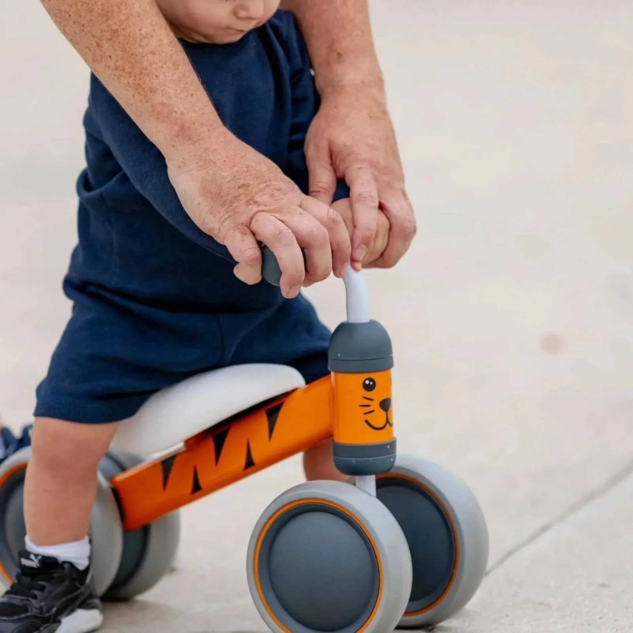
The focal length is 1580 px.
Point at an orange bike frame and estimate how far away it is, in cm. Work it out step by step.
Position in the image: (253, 445)
Opposite edges: (118, 502), (390, 388)
Apparent size = √((390 − 118)² + (502 − 388)²) = 295 px
Actual size ≈ 27.7 cm
Depth = focal length × actual size / apparent size = 1580 × 27.7 / 295 = 148.4 cm
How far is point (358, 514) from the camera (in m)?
1.36
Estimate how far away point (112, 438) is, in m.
1.51
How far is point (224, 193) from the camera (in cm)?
129.8
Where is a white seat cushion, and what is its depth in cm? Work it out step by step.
Position in the image: (201, 404)
Opposite edges: (112, 442), (292, 368)
Apparent size = √((292 − 112)² + (442 − 368)²) = 195 px
Actual size ≈ 18.3 cm
Depth = focal length × actual size / apparent size = 1580 × 18.3 / 195 = 148.3 cm
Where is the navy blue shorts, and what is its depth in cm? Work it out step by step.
Position in the image: (164, 349)
Opposite edges: (50, 367), (326, 329)
Apparent size = √((326 − 50)² + (367 − 329)²) = 279 px
Actual size ≈ 26.1 cm
Depth = focal length × actual size / apparent size = 1580 × 26.1 / 279 = 147.8 cm
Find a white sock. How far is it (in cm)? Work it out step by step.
Position in the image: (64, 552)
Opposite edges: (26, 546), (89, 555)
Apparent size = √((89 − 26)² + (555 − 546)²) = 64 px
Actual size ≈ 6.2 cm
Depth = focal length × actual size / apparent size = 1580 × 6.2 / 64 = 153.1 cm
